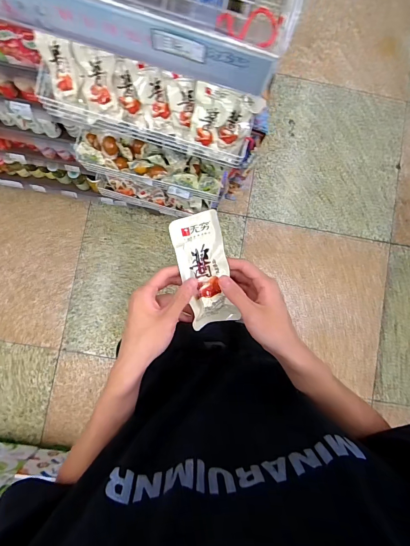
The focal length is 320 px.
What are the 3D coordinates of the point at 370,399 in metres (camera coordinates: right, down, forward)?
(0.860, 0.661, 1.644)

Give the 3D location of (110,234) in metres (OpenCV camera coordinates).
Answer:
(-0.480, -0.194, 1.607)

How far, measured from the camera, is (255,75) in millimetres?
377

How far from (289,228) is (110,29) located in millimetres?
1434

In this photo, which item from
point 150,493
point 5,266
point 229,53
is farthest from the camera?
point 5,266

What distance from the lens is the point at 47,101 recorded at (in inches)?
24.09

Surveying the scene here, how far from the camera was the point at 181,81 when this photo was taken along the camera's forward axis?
568 millimetres

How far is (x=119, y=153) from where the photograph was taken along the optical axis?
0.822m

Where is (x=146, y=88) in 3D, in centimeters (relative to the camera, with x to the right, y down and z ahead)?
(-10.7, -34.0, 58.0)

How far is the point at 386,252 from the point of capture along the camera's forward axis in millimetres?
1713

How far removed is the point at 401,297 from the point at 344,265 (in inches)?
14.01

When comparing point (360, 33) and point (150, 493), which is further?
point (360, 33)

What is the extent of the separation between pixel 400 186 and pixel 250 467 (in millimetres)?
1892

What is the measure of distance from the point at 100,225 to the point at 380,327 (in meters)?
1.562

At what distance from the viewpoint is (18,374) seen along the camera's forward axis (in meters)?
1.503

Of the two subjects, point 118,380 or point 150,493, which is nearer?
point 150,493

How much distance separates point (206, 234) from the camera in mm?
432

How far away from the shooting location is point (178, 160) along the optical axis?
2.708 ft

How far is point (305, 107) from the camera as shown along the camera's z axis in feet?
5.688

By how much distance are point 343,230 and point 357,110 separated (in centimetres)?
67.1

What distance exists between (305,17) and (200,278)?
1984 mm

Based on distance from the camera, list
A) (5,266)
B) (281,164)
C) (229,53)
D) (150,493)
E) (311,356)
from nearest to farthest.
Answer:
(150,493) → (229,53) → (311,356) → (5,266) → (281,164)

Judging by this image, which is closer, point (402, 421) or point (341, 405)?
point (341, 405)
